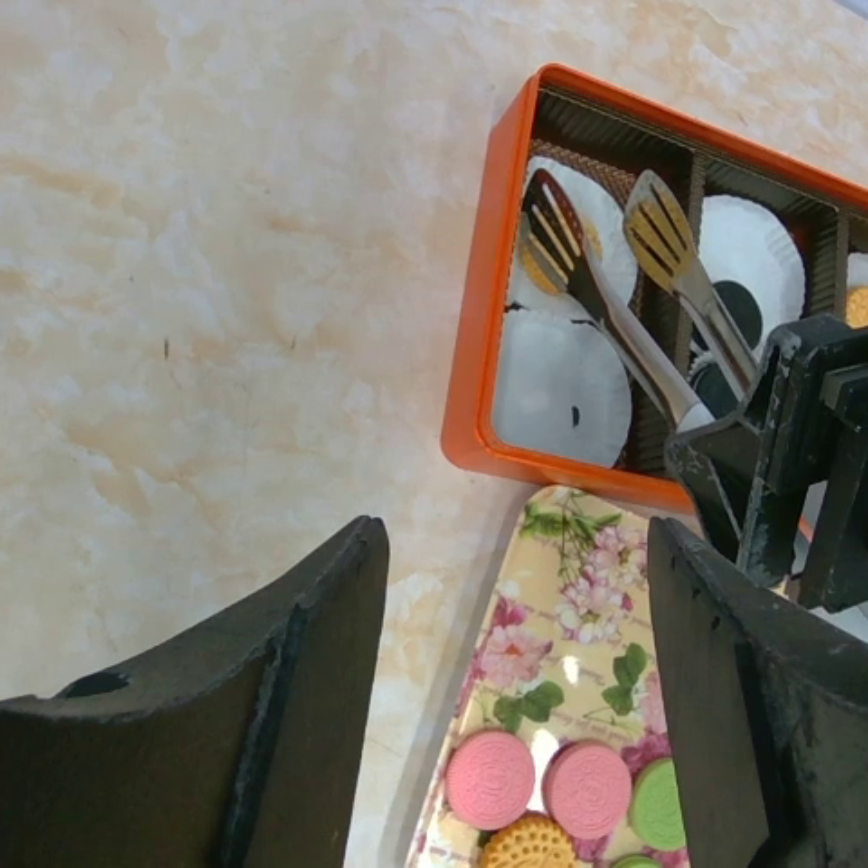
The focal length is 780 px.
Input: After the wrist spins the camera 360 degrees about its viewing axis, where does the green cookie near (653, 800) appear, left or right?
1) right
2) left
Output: 1)
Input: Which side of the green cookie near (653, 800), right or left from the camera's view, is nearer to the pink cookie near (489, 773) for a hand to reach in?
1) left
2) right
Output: 1)
